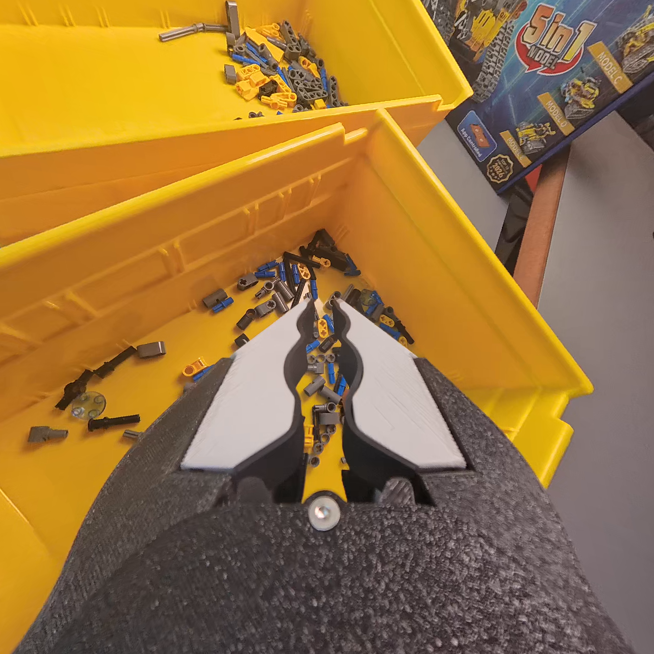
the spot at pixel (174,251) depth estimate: 138mm
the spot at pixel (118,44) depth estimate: 226mm
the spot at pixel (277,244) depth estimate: 208mm
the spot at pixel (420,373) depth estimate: 89mm
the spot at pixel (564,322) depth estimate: 242mm
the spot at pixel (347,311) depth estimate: 123mm
